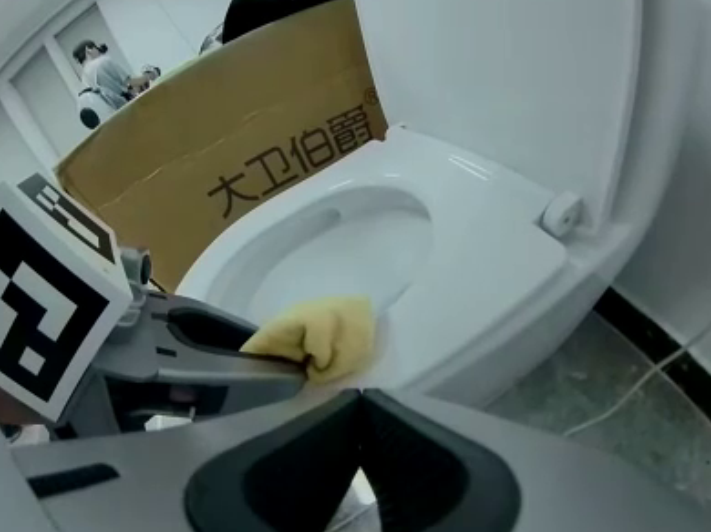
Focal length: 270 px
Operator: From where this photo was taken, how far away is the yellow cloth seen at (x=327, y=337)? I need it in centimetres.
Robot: 16.6 centimetres
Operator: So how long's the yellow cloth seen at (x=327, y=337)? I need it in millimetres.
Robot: 82 millimetres
